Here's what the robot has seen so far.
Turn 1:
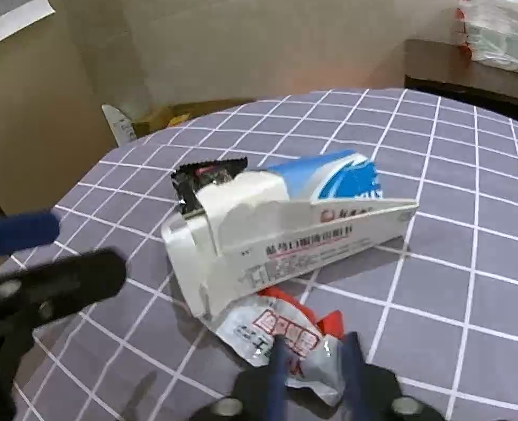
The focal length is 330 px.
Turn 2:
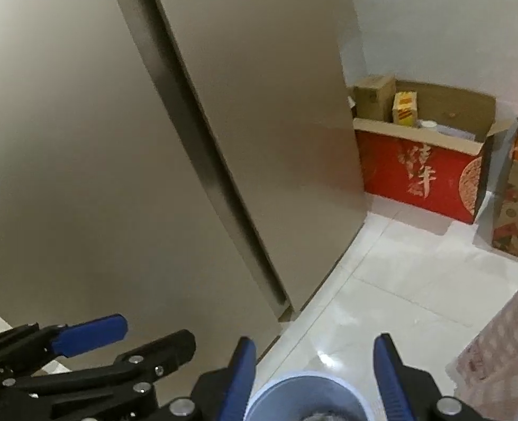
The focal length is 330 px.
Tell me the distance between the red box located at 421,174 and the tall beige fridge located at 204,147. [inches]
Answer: Between the red box located at 421,174 and the tall beige fridge located at 204,147, the distance is 28.8 inches.
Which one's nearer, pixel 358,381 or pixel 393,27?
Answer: Comparing how far pixel 358,381 and pixel 393,27 are from the camera, the nearer is pixel 358,381.
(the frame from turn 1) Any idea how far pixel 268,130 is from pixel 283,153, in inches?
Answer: The direct distance between pixel 268,130 and pixel 283,153 works out to 1.8 inches.
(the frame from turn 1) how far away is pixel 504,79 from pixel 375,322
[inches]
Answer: distance from pixel 375,322 to pixel 504,79 is roughly 26.1 inches
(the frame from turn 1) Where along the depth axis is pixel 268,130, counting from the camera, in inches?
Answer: Pixel 268,130 appears at a camera distance of 11.0 inches.
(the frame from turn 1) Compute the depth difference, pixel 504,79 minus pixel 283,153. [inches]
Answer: The depth gap between pixel 283,153 and the farther pixel 504,79 is 9.7 inches.
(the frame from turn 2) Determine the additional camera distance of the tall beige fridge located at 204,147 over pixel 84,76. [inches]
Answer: With pixel 84,76 set to zero depth, the tall beige fridge located at 204,147 sits at 8.4 inches.
